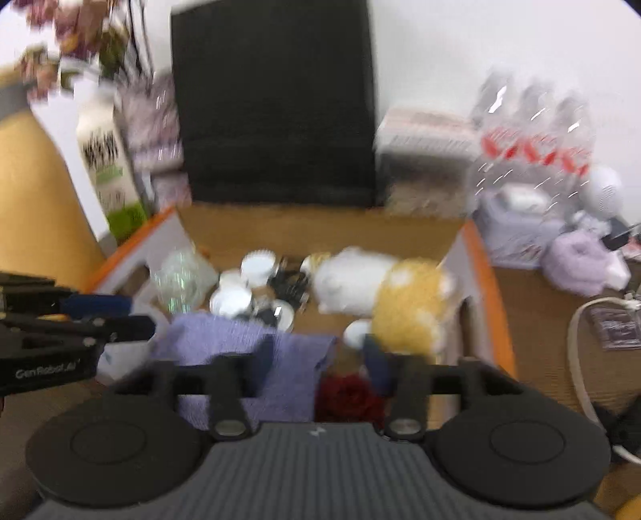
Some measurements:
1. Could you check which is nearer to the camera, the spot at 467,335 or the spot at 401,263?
The spot at 467,335
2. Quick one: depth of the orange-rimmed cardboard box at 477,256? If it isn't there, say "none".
8.6 inches
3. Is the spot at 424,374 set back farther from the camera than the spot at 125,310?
No
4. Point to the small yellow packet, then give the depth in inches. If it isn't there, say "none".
none
